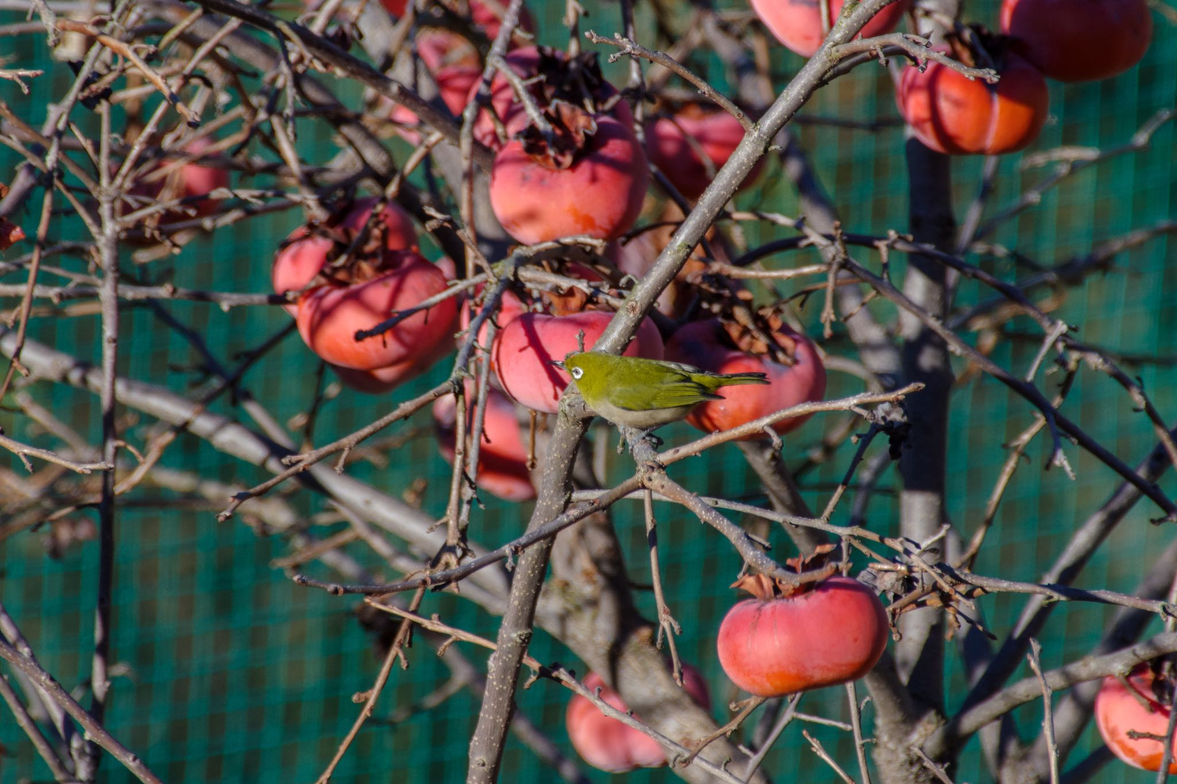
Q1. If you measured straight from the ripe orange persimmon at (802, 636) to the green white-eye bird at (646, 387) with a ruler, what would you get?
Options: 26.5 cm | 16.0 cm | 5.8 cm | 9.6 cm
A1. 16.0 cm

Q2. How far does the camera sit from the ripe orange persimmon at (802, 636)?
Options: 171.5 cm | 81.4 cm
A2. 81.4 cm

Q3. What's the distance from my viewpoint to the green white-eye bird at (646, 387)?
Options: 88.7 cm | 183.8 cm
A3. 88.7 cm

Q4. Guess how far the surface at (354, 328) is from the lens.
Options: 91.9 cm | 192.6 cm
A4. 91.9 cm

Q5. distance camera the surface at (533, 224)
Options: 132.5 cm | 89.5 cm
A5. 89.5 cm

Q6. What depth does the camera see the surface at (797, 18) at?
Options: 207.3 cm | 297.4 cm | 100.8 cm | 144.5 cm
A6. 100.8 cm

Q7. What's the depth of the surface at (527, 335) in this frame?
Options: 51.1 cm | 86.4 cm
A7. 86.4 cm

